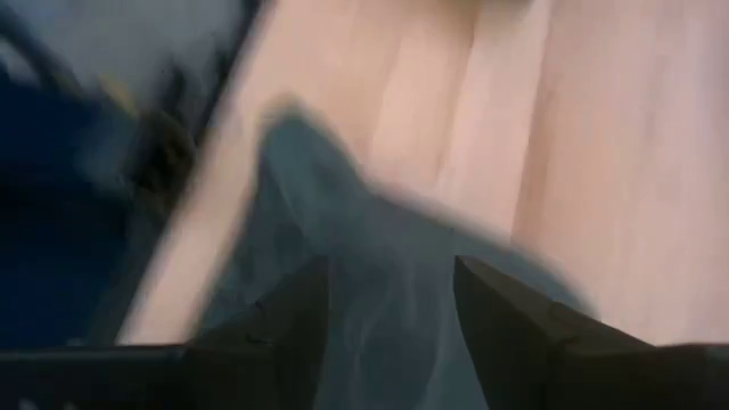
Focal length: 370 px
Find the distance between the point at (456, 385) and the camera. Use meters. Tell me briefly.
The estimated depth of the point at (456, 385) from the camera is 0.189 m.
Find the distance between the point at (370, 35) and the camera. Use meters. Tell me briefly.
The estimated depth of the point at (370, 35) from the camera is 0.264 m.
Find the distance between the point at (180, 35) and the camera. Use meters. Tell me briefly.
The estimated depth of the point at (180, 35) from the camera is 0.282 m.
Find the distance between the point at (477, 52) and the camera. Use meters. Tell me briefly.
The estimated depth of the point at (477, 52) from the camera is 0.251 m.
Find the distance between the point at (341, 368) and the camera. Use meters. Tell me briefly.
The estimated depth of the point at (341, 368) from the camera is 0.197 m.
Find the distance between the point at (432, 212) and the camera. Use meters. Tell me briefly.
The estimated depth of the point at (432, 212) from the camera is 0.219 m.
